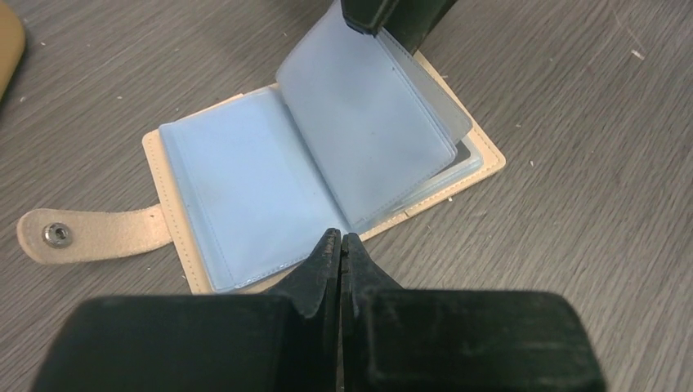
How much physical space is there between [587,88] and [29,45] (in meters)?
0.333

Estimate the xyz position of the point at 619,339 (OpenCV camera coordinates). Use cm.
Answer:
(11.4, 5.9, 14.6)

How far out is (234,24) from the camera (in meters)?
0.221

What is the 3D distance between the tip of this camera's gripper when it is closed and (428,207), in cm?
4.9

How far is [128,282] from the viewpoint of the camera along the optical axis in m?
0.155

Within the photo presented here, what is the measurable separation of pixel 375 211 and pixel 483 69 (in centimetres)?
12.0

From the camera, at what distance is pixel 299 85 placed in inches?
6.62

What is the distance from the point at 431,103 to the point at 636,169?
0.125 metres

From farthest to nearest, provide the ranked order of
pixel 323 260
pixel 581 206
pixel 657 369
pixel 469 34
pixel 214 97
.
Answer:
pixel 469 34, pixel 214 97, pixel 581 206, pixel 657 369, pixel 323 260

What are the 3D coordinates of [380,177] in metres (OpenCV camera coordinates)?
(0.014, -0.009, 0.147)

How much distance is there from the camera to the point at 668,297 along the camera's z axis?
0.154 m

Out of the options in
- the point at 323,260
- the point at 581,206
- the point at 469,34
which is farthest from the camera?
the point at 469,34

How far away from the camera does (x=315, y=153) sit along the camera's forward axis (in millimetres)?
165

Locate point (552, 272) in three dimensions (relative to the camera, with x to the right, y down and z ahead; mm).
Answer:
(93, 33, 158)

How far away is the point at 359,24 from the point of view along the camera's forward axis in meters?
0.119

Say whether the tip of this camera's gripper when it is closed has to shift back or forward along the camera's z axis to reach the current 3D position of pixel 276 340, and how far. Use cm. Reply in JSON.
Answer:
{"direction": "back", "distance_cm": 11.7}

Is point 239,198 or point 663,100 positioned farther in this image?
point 663,100

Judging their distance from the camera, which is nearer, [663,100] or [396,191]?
[396,191]

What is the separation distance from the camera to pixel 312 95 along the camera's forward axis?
0.535ft

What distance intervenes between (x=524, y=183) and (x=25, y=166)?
254 millimetres

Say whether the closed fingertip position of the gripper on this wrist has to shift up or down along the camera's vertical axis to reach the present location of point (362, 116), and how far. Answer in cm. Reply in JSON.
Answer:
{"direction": "up", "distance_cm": 5.3}

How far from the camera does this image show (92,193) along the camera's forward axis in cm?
17.3

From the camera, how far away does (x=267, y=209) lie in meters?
0.161

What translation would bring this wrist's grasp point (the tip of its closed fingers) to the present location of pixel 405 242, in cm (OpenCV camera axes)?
(3.0, 0.3, 1.4)

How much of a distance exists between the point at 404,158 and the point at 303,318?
0.108 meters

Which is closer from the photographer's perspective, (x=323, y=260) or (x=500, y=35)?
(x=323, y=260)

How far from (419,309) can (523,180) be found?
167mm
